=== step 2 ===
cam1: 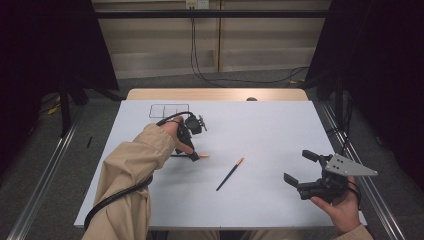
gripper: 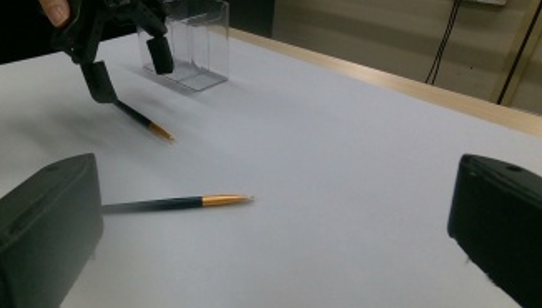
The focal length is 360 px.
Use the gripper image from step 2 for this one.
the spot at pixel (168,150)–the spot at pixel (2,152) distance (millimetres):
162
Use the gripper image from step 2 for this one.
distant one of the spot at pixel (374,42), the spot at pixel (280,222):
spot at pixel (374,42)
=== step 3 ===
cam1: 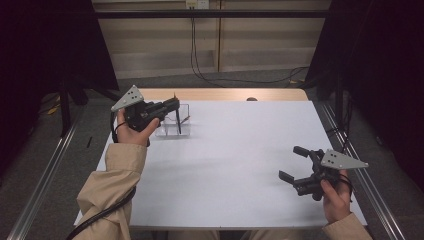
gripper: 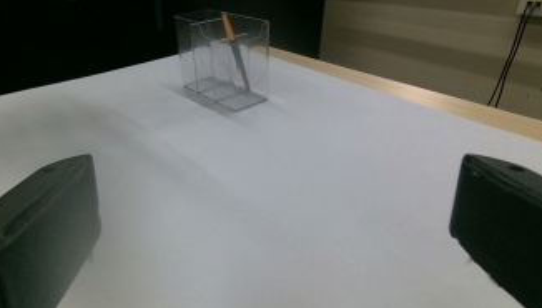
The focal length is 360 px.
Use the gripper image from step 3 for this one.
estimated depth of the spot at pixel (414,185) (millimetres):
314
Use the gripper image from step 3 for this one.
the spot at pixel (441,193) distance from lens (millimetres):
305
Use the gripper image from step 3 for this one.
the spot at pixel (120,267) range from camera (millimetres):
236
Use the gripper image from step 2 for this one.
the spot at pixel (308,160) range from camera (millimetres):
338
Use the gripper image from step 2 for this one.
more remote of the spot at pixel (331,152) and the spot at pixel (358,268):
spot at pixel (331,152)
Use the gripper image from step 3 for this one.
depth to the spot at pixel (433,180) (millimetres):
320
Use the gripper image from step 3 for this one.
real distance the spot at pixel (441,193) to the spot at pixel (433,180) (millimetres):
18
